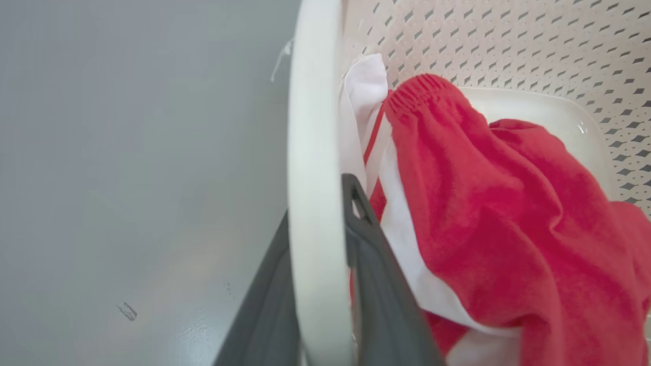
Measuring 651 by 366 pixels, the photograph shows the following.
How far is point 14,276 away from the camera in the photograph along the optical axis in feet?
0.846

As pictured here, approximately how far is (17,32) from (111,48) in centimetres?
10.5

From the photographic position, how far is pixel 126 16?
0.962ft

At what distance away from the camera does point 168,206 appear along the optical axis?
291 mm

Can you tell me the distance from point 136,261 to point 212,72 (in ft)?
0.697

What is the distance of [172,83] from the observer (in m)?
0.299

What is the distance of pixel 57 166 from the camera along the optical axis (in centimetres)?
27.5

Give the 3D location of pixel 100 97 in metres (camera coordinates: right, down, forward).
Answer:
(-0.239, -0.090, 0.286)

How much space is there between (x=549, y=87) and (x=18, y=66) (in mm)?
532

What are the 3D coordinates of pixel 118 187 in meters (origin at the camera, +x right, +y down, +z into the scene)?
(-0.212, 0.005, 0.284)

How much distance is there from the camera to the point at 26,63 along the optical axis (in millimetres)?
275

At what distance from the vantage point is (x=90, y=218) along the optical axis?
0.906 feet

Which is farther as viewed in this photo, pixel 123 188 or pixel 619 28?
pixel 123 188

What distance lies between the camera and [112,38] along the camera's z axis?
29.0 cm

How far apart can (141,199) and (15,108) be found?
0.166m

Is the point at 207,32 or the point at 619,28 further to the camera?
the point at 207,32

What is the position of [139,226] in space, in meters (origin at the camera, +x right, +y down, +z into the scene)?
(-0.189, 0.044, 0.284)

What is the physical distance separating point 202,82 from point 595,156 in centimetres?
37.9

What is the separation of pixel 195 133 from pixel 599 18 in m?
0.369

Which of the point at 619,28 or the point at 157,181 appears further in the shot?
the point at 157,181

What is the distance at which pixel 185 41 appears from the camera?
302mm
